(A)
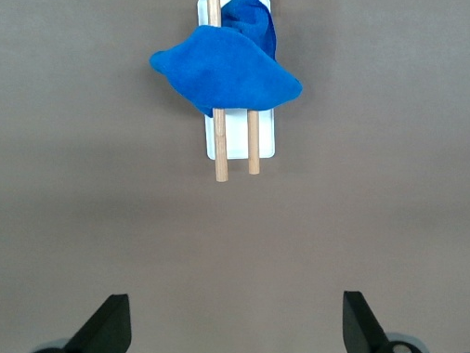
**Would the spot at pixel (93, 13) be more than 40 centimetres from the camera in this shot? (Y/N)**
Y

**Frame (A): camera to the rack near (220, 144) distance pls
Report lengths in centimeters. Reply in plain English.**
Looks like 44.0 centimetres.

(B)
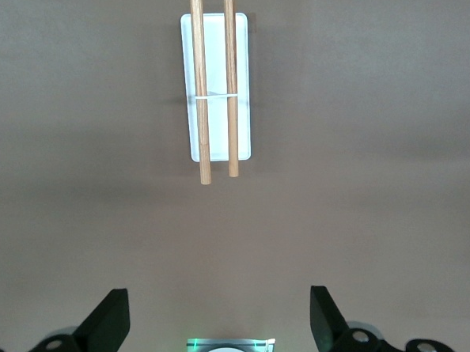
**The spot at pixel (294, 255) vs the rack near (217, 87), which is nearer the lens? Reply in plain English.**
The rack near (217, 87).

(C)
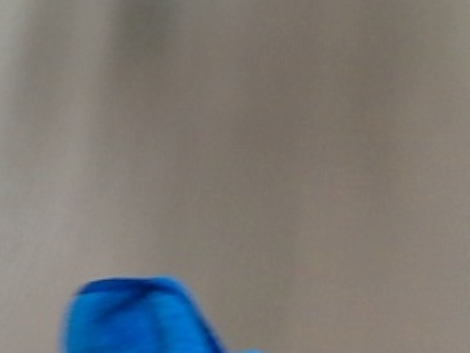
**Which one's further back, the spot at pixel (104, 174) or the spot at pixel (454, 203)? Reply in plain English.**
The spot at pixel (454, 203) is the farther one.

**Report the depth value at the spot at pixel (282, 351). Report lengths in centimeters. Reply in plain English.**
It's about 48.5 centimetres away.

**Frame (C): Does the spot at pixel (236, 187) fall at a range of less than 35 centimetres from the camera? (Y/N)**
N

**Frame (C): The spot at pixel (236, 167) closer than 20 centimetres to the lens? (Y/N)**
N

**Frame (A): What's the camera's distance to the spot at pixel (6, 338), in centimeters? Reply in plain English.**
67.8 centimetres or so.

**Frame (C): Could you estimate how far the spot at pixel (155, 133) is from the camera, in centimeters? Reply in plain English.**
About 51.9 centimetres from the camera.

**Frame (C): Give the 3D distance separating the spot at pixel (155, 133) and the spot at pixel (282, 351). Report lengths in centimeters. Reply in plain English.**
About 18.4 centimetres.

